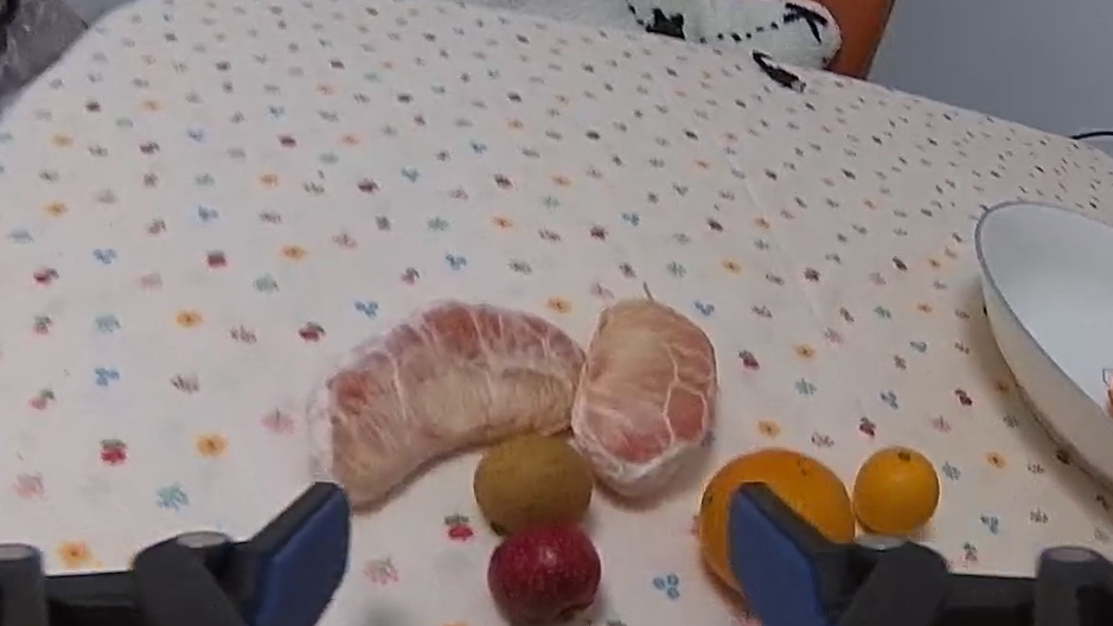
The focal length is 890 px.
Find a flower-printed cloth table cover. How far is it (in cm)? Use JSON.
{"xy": [88, 351], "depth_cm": 22.5}
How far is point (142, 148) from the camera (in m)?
0.316
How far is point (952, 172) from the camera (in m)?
0.485
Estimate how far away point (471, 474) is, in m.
0.225
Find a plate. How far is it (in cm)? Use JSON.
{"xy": [1075, 293], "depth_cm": 36.4}
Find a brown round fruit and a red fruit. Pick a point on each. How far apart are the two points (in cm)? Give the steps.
Brown round fruit: pixel (529, 480), depth ≈ 20.2 cm
Red fruit: pixel (542, 576), depth ≈ 18.2 cm
Gap in the image plane ≈ 1.7 cm
Depth gap = 20.2 − 18.2 = 2.0 cm
Straight-line distance = √(gap in the image plane² + depth gap²) = √(1.7² + 2.0²) = 2.6 cm
